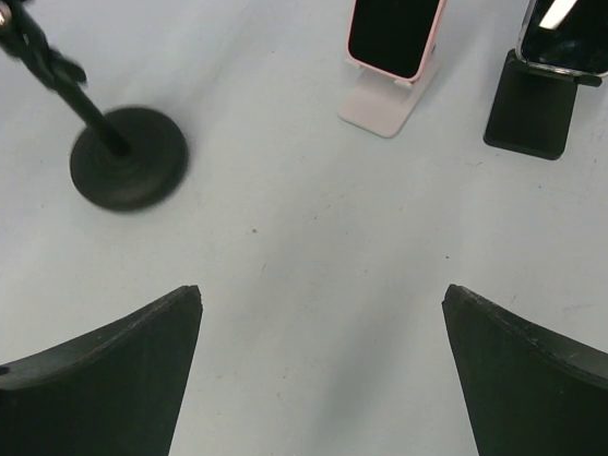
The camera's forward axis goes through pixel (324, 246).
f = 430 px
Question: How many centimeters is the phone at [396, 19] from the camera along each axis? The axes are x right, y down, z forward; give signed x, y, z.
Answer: (5.8, -18.5, 34.4)

